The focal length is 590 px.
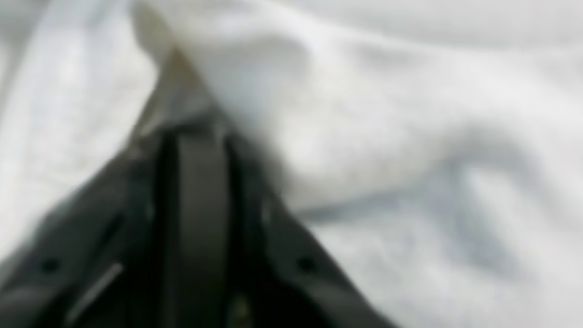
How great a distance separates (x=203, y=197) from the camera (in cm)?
9.6

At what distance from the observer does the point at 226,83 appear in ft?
0.415

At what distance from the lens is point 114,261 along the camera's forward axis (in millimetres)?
82

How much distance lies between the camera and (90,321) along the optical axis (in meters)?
0.077

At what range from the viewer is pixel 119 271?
8.3 cm

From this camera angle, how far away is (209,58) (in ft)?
0.411
